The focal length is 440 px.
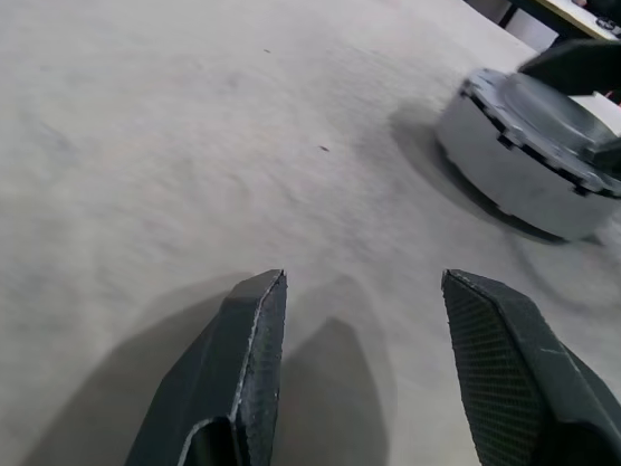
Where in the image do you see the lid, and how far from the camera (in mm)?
(527, 144), 173 mm

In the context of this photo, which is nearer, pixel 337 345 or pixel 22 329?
pixel 22 329

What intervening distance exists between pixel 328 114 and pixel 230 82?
0.142ft

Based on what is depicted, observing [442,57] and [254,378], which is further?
[442,57]

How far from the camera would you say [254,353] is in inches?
3.01

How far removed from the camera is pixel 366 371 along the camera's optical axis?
10.3cm

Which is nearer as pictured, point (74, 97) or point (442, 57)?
point (74, 97)

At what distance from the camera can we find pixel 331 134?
180 mm

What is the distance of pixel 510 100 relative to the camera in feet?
0.638

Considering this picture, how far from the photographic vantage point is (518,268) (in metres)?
0.167

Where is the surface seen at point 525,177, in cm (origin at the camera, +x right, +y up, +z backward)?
(8.9, 2.3, -17.7)

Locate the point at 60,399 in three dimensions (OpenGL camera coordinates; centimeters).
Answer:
(-4.2, -2.8, -7.4)

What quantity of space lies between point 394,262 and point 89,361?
89mm

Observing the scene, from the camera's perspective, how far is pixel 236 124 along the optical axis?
0.513 feet

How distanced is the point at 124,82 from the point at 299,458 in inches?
5.08

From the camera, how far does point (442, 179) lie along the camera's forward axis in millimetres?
193

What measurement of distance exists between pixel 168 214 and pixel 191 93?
0.211 feet

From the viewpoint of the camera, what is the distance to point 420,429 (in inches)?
3.82
